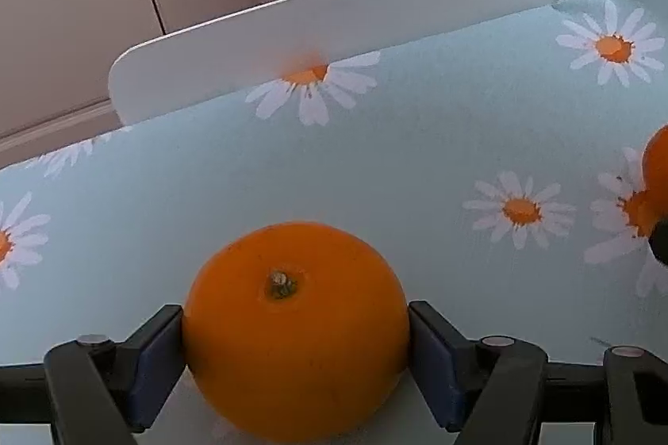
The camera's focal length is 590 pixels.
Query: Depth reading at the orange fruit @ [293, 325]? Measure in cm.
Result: 12.1 cm
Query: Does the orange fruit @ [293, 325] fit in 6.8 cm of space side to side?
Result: yes
